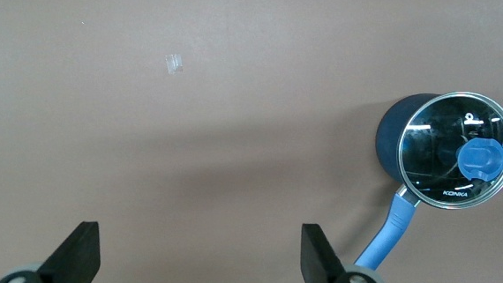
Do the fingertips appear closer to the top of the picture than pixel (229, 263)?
Yes.
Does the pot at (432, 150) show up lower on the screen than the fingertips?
No.
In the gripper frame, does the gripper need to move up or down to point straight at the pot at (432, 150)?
Down.
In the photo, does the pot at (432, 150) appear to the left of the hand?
No.
